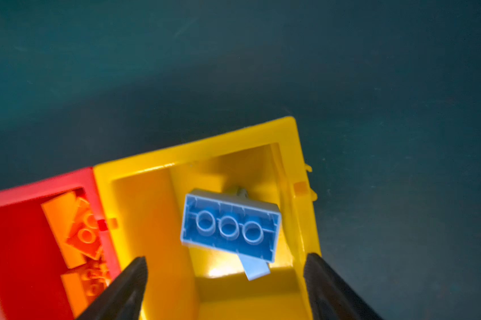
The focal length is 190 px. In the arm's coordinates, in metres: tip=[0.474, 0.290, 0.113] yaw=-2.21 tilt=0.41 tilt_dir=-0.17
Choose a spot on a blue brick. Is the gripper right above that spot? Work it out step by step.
Blue brick: at (229, 227)
Spot straight below the gripper: (224, 237)
Gap right in the image ≈ 0.003 m
Gap up in the image ≈ 0.006 m
Image right, in the arm's axes = (cos(yaw), sin(yaw)) = (cos(-2.21), sin(-2.21)) = (-0.597, -0.803)
Image up, in the arm's axes = (-sin(yaw), cos(yaw)) = (0.803, -0.597)
Move = gap right · image right + gap up · image up = 0.003 · (-0.597, -0.803) + 0.006 · (0.803, -0.597) = (0.003, -0.006) m
Target = tip + move = (0.474, 0.290) + (0.003, -0.006) = (0.477, 0.284) m
Length of the move = √(0.003² + (-0.006)²) = 0.007 m
Lined up (within 0.02 m)? 0.007 < 0.02, so yes
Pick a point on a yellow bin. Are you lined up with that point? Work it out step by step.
Yellow bin: at (195, 152)
Spot straight below the gripper: (224, 237)
Gap right in the image ≈ -0.015 m
Gap up in the image ≈ 0.051 m
Image right, in the arm's axes = (cos(yaw), sin(yaw)) = (cos(-2.21), sin(-2.21)) = (-0.597, -0.803)
Image up, in the arm's axes = (-sin(yaw), cos(yaw)) = (0.803, -0.597)
Move = gap right · image right + gap up · image up = -0.015 · (-0.597, -0.803) + 0.051 · (0.803, -0.597) = (0.050, -0.018) m
Target = tip + move = (0.474, 0.290) + (0.050, -0.018) = (0.524, 0.272) m
Length of the move = √(0.050² + (-0.018)²) = 0.053 m
Lined up (within 0.02 m)? 0.053 ≥ 0.02, so no
